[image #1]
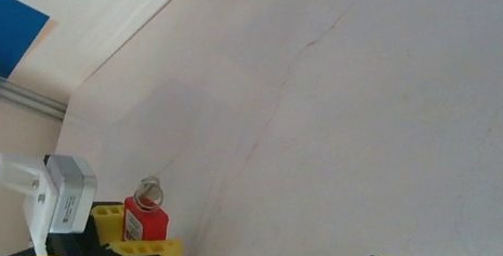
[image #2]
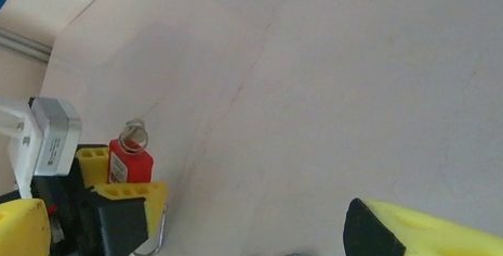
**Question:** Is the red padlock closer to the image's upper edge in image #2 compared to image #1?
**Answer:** yes

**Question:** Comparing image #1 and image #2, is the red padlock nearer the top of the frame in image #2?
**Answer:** yes

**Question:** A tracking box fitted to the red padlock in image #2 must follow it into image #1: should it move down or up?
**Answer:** down

